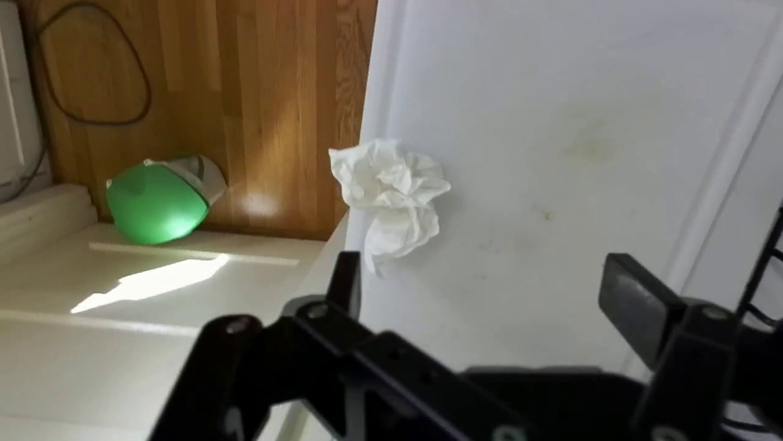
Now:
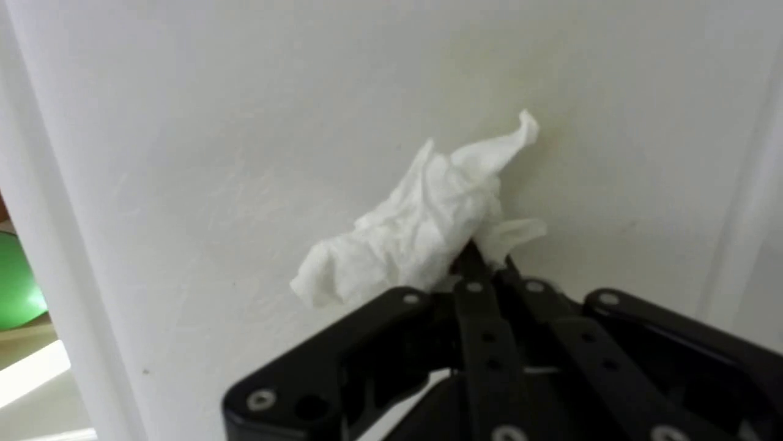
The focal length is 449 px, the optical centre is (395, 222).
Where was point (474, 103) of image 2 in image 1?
[558, 158]
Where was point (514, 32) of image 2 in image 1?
[582, 133]
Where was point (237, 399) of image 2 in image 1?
on the gripper
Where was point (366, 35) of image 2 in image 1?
[520, 121]
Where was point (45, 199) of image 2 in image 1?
[369, 157]
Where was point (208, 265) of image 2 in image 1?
[421, 202]
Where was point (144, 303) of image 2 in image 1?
[387, 212]
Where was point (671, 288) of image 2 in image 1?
hidden
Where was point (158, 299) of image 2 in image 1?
[393, 212]
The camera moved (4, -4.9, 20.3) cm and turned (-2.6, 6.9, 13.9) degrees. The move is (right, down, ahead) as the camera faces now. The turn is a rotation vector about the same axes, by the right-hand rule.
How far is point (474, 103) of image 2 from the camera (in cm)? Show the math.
In image 1: (558, 158)
Lens distortion: small
Without the rotation = (558, 158) rotated by (2.6, -6.9, -13.9) degrees = (479, 110)
Shift in y = 110 - 103 = 7 px, too small to triangulate
Depth ≈ 15.1 cm
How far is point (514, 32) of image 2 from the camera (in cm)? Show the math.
In image 1: (582, 133)
Lens distortion: small
Without the rotation = (582, 133) rotated by (2.6, -6.9, -13.9) degrees = (496, 81)
Shift in y = 81 - 32 = 49 px
Pixels from centre = 81 - 222 = -141 px
Depth = (focal length * move down - pixels from centre * move ahead) / shift = (449 * (-4.9) - (-141) * 20.3) / 49 = (-2200.1 - (-2862.3)) / 49 = 662.2 / 49 = 13.5 cm
